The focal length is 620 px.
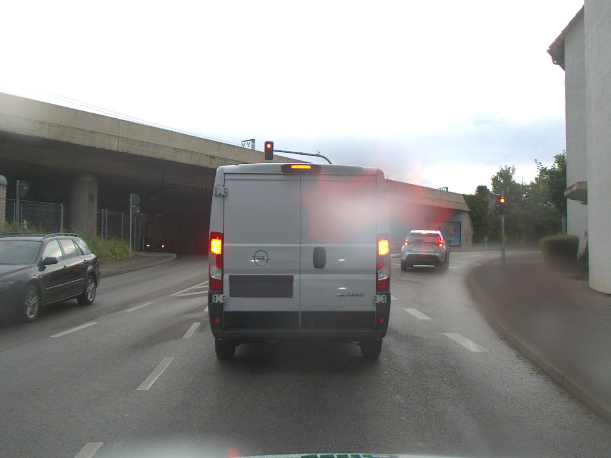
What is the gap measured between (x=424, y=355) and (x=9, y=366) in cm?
481

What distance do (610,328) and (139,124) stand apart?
31.5m

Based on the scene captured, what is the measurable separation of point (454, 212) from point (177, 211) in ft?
104

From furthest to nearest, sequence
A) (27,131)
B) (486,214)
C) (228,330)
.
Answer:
(486,214), (27,131), (228,330)

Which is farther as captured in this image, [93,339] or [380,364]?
[93,339]

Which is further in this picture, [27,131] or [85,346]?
[27,131]

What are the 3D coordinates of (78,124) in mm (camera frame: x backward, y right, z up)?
(-32919, -12040, 5292)

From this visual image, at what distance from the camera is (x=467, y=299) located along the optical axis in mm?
14184

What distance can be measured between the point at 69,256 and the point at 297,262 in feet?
27.6

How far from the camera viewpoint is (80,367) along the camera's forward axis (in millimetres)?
7114

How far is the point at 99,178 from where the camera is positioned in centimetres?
3818

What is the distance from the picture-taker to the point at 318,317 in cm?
672

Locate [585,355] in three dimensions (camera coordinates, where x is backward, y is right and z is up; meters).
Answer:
(-7.09, 3.25, -1.39)

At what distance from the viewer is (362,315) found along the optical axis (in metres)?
6.70

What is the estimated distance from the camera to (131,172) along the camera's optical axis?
38.7 metres

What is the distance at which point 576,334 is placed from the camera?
8.50 meters

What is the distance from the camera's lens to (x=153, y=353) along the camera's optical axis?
25.6ft

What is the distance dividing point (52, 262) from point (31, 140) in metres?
23.1

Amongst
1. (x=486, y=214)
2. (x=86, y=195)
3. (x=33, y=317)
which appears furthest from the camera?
(x=486, y=214)

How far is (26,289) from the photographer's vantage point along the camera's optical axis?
10.6m

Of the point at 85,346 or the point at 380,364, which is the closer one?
the point at 380,364

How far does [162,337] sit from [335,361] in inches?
129

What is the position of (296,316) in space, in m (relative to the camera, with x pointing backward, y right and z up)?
(-6.63, -0.10, -0.90)
